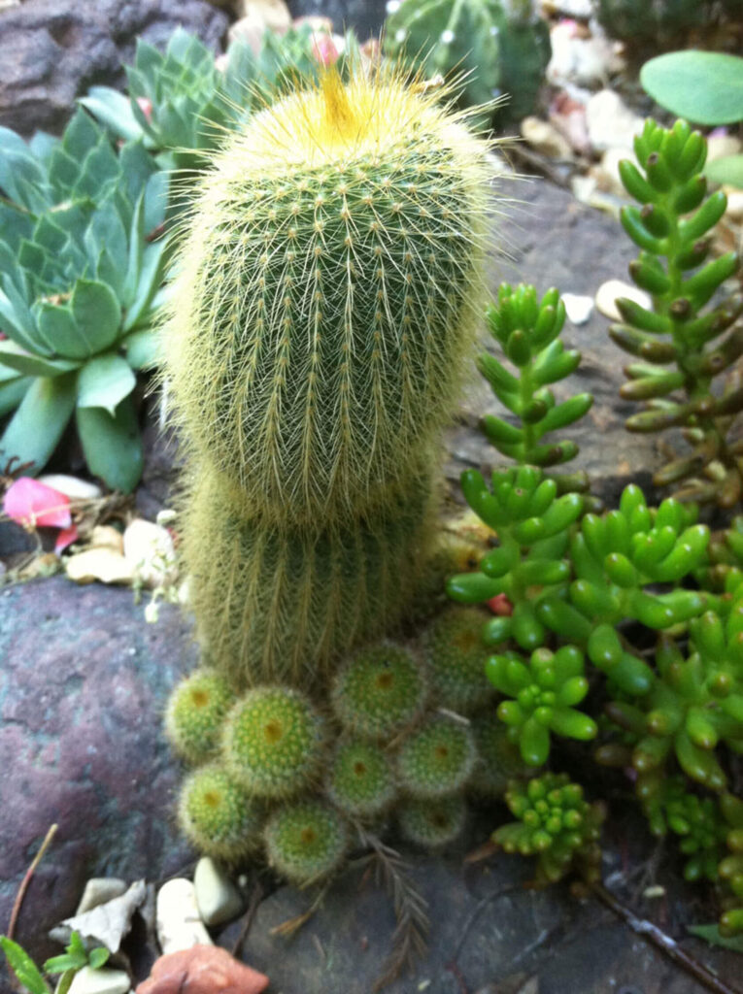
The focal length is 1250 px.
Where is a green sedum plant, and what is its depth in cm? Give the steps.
Pixel: (531, 381)
Edge pixels: (520, 285), (563, 488)
Span in pixels = sqrt((563 - 520)**2 + (488 - 285)**2) = 208 px
Actual span ~ 5.8 cm
Distance = focal length * actual span / span in pixels = 1250 * 5.8 / 208 = 34.9 cm
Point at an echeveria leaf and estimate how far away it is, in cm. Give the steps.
Pixel: (113, 445)
Edge pixels: (99, 408), (127, 492)
Span in pixels = sqrt((127 - 99)**2 + (492 - 408)**2) = 89 px
Actual span ~ 2.9 cm
Distance = focal length * actual span / span in pixels = 1250 * 2.9 / 89 = 40.7 cm
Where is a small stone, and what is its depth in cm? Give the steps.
Pixel: (179, 917)
Edge pixels: (174, 879), (184, 948)
Span in pixels = sqrt((184 - 174)**2 + (948 - 879)**2) = 70 px
Actual span ~ 1.8 cm
Distance = focal length * actual span / span in pixels = 1250 * 1.8 / 70 = 32.1 cm
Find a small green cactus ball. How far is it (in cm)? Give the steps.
Pixel: (274, 742)
Edge pixels: (272, 687), (276, 797)
Span in pixels = sqrt((276 - 272)**2 + (797 - 687)**2) = 110 px
Actual span ~ 2.9 cm
Distance = focal length * actual span / span in pixels = 1250 * 2.9 / 110 = 33.0 cm
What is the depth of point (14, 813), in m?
0.334
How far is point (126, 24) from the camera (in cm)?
53.7
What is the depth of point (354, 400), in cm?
28.4
